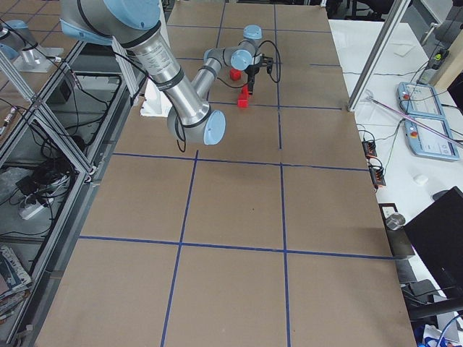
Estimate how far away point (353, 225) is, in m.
1.06
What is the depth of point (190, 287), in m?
0.93
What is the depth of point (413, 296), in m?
0.99
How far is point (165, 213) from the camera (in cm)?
109.4
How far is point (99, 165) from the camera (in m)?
2.27
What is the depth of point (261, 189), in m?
1.16
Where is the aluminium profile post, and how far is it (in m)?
(396, 11), 1.020 m
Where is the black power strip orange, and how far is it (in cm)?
(369, 147), 138.5 cm
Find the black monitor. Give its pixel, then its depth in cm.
(435, 234), 86.1 cm
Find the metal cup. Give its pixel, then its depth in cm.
(393, 222), 108.2 cm
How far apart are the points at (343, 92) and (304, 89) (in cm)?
21.7
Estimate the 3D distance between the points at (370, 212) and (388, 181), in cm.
31.2
